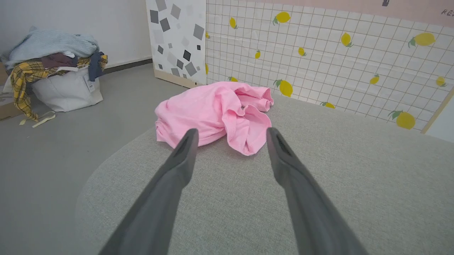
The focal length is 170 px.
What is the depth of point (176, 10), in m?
1.110
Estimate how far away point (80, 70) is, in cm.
97.0
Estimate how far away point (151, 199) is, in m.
0.064
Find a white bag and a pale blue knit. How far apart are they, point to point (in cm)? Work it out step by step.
White bag: pixel (67, 94), depth ~ 97.2 cm
Pale blue knit: pixel (53, 43), depth ~ 86.4 cm
Gap across the image ~ 25.5 cm
Depth gap = 97.2 - 86.4 = 10.8 cm
Total distance = sqrt(gap across the image**2 + depth gap**2) = sqrt(25.5**2 + 10.8**2) = 27.7 cm
